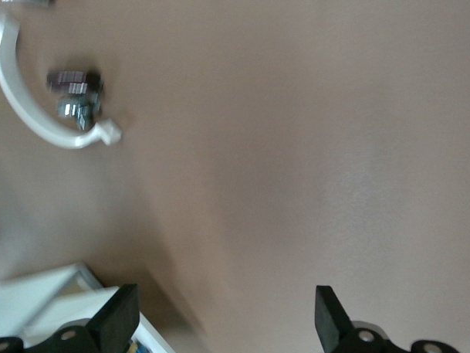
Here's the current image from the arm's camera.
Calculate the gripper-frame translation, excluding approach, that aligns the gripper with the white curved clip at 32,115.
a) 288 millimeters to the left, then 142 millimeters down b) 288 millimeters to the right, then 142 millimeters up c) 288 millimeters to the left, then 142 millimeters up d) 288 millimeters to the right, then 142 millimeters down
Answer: c
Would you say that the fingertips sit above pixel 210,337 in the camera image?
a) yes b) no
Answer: a
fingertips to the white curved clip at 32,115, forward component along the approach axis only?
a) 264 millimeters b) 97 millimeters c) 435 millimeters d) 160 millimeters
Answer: a
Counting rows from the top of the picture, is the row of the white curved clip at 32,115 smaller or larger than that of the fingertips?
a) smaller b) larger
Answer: a
